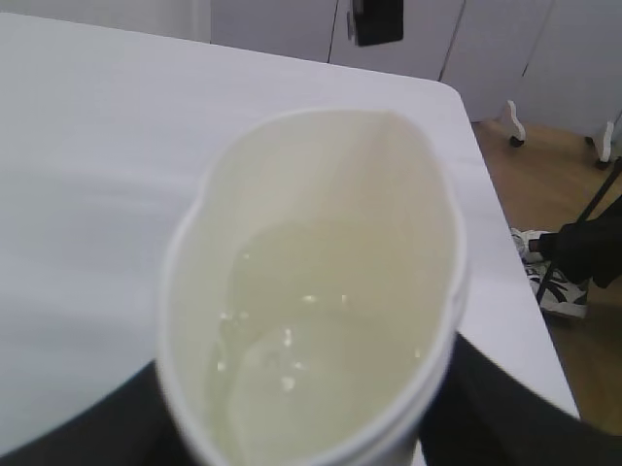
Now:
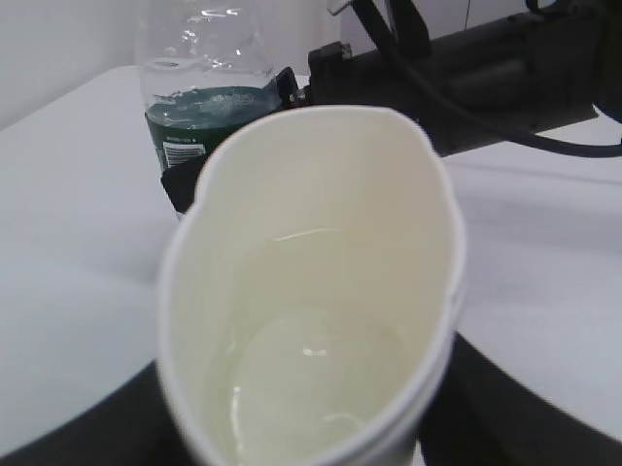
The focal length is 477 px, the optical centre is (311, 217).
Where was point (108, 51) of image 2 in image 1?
out of view
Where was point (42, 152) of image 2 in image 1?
out of view
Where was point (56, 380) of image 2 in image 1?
out of view
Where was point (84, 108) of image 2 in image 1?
out of view
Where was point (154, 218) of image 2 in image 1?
out of view
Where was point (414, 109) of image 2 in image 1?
moved
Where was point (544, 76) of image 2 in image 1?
moved
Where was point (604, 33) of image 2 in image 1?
moved
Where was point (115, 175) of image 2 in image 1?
out of view
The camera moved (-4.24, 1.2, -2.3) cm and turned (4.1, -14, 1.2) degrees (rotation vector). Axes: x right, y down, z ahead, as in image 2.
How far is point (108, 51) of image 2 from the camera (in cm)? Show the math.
Same point in image 1: out of view, so can't triangulate
Depth ≈ 58.4 cm
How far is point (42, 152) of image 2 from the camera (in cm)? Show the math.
Same point in image 1: out of view, so can't triangulate
Depth ≈ 41.7 cm
